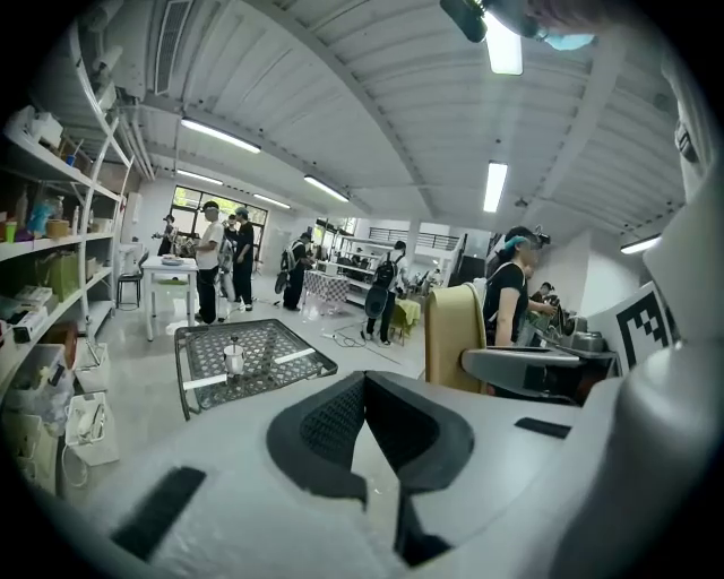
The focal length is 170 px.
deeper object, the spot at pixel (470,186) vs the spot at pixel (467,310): the spot at pixel (470,186)
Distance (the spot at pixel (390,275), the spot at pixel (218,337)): 2.01 m
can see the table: Y
